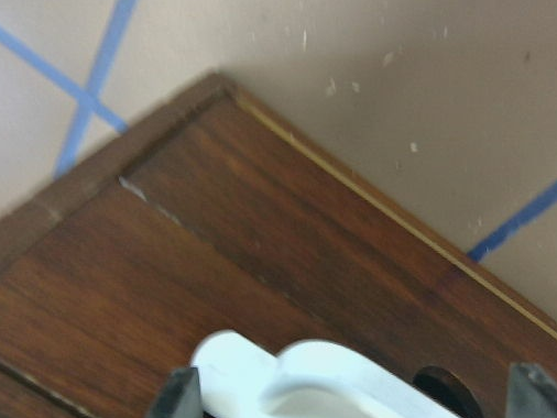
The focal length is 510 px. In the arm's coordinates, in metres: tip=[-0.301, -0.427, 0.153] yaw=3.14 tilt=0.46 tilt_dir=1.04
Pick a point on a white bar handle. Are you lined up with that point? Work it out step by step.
White bar handle: pixel (330, 395)
Where the gripper would land: (354, 369)
Gap right in the image ≈ -0.005 m
Gap up in the image ≈ 0.000 m
Image right, in the arm's axes = (cos(yaw), sin(yaw)) = (cos(3.14), sin(3.14)) = (-1.000, 0.002)
Image up, in the arm's axes = (-sin(yaw), cos(yaw)) = (-0.002, -1.000)
Move = gap right × image right + gap up × image up = -0.005 × (-1.000, 0.002) + 0.000 × (-0.002, -1.000) = (0.005, 0.000) m
Goal = tip + move = (-0.301, -0.427) + (0.005, 0.000) = (-0.296, -0.427) m
Distance to move = √(0.005² + 0.000²) = 0.005 m
Lined up (within 0.02 m)? 0.005 < 0.02, so yes
